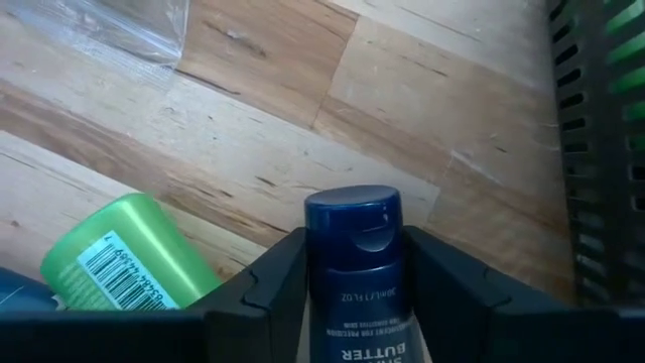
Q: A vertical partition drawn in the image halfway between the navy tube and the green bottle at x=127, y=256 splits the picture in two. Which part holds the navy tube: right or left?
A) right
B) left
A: A)
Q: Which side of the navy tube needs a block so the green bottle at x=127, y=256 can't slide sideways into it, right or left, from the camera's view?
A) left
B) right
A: A)
